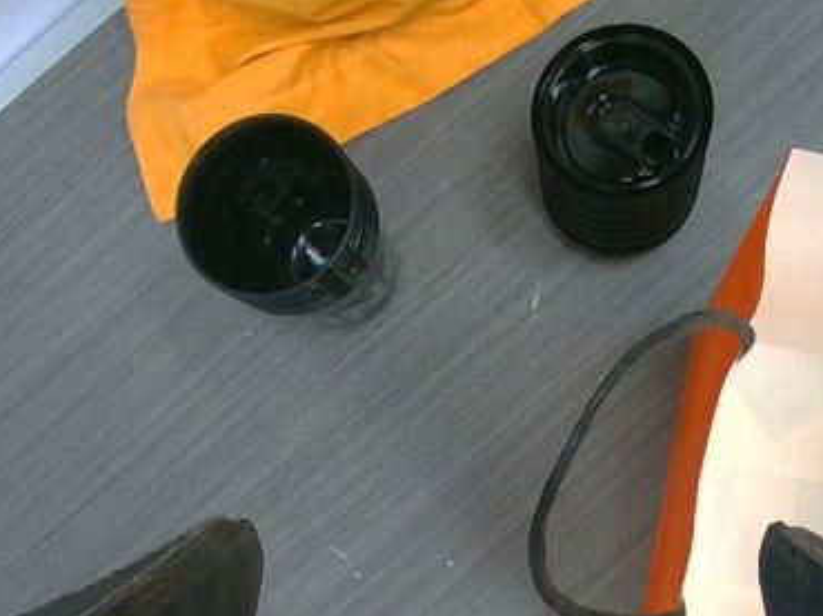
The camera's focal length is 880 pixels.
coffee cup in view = yes
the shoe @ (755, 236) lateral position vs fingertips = shoe not found
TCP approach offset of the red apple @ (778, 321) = not in this picture
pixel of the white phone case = not in this picture
